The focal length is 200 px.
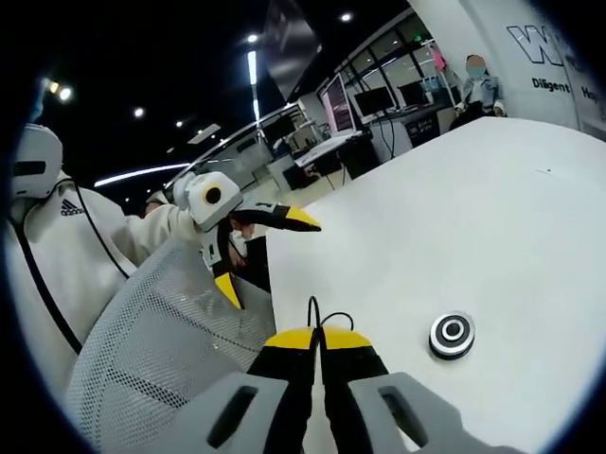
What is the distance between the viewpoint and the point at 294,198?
11.403ft

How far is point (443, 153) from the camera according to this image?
45.7 cm

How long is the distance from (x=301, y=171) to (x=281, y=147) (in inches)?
25.62

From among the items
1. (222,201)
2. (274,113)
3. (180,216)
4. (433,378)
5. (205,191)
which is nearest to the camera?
(433,378)

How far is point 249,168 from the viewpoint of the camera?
184.44 inches

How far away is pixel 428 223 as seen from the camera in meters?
0.274

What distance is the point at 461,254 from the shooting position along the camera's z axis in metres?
0.195

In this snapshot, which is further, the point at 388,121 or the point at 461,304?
the point at 388,121

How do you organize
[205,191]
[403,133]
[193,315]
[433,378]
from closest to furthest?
[433,378], [193,315], [205,191], [403,133]

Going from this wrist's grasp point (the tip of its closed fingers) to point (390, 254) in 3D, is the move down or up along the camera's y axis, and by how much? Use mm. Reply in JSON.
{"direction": "up", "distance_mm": 30}

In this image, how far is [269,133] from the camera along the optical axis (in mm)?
3402

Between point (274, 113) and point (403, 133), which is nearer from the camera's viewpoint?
point (403, 133)

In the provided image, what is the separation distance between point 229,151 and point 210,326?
535.5 centimetres

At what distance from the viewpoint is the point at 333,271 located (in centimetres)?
29.4

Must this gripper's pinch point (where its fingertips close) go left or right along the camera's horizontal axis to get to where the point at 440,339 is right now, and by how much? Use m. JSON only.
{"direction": "right", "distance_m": 0.102}

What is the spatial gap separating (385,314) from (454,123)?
2431 mm

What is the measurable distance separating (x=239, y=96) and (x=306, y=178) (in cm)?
243.0

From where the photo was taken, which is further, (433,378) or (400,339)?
(400,339)

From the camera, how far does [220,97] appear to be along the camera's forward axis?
3.080m

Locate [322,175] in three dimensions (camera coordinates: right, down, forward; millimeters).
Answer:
(198, -1054, 3627)

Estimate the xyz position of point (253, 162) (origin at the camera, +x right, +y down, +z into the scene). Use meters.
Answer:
(-1.459, -1.750, 4.659)

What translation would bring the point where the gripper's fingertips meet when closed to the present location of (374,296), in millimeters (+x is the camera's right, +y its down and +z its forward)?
(70, 15, 96)

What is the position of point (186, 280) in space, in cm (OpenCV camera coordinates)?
(-16.5, 6.3, 22.1)

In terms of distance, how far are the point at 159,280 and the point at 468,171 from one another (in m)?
0.577

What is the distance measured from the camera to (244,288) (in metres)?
0.301

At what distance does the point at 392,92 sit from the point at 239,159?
12.856ft

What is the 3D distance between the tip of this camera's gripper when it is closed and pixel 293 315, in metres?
0.144
